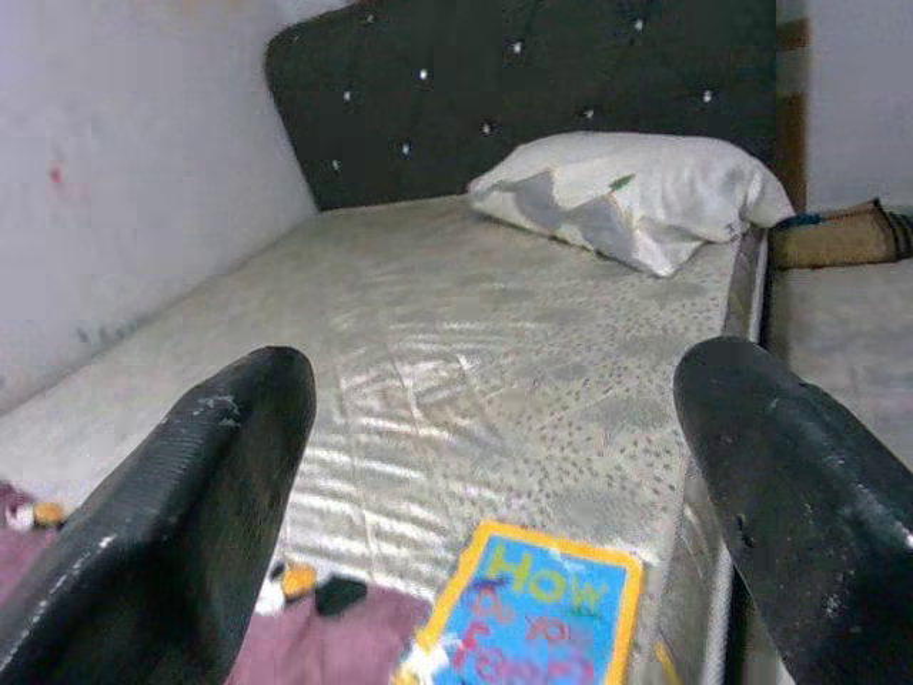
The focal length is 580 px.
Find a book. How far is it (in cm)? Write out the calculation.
Location: (535, 607)
Endpoints: (435, 602), (638, 602)
Size in the image = 638 - 435 = 203 px
True size: about 15.9 cm
Depth = focal length * true size / size in the image = 580 * 15.9 / 203 = 45.4 cm
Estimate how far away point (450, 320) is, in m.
0.96
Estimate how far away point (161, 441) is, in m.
0.07
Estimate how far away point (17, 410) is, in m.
1.08
